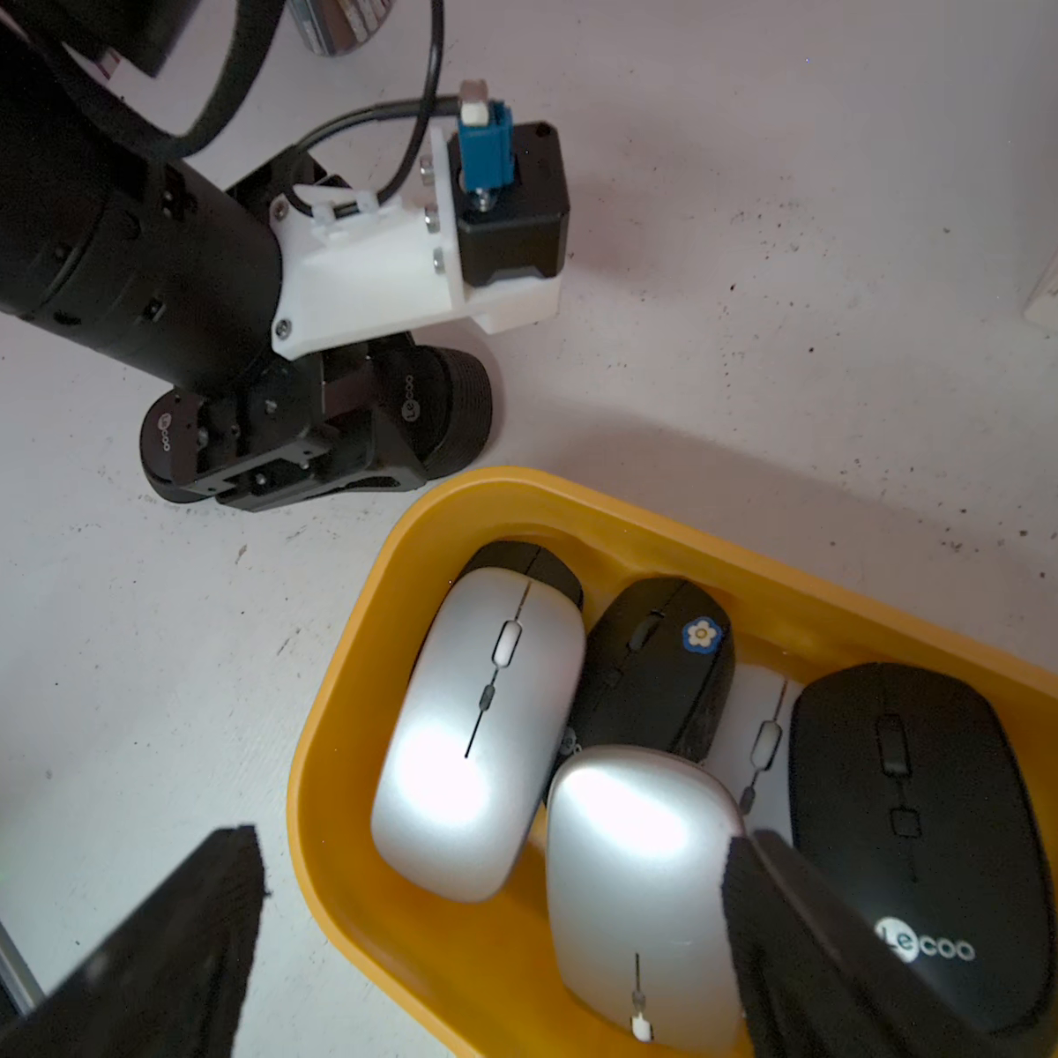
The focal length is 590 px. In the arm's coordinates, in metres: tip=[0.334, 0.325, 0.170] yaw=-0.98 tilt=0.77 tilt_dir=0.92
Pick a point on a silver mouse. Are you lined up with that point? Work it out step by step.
Silver mouse: at (639, 879)
Where the gripper would land, going straight down: (598, 786)
Error right in the picture ≈ 0.012 m
Error up in the picture ≈ -0.022 m
Picture right, in the arm's axes = (cos(yaw), sin(yaw)) = (cos(-0.98), sin(-0.98)) = (0.557, -0.830)
Picture up, in the arm's axes = (-sin(yaw), cos(yaw)) = (0.830, 0.557)
Move = error right * picture right + error up * picture up = 0.012 * (0.557, -0.830) + (-0.022) * (0.830, 0.557) = (-0.012, -0.022) m
Goal = tip + move = (0.334, 0.325) + (-0.012, -0.022) = (0.322, 0.303) m
Length of the move = sqrt((-0.012)^2 + (-0.022)^2) = 0.025 m
Lined up (within 0.02 m)? 0.025 >= 0.02, so no
